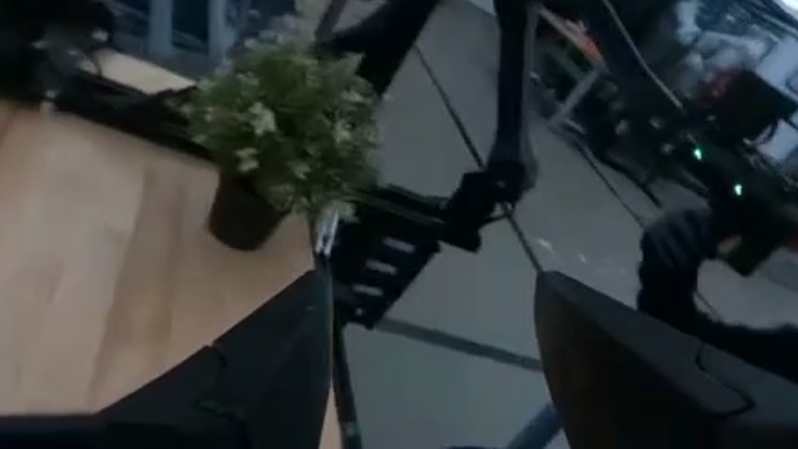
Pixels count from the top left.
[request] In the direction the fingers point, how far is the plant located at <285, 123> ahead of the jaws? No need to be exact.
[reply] 0.41 m
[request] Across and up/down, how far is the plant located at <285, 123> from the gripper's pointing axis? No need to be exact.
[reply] left: 0.09 m / down: 0.06 m
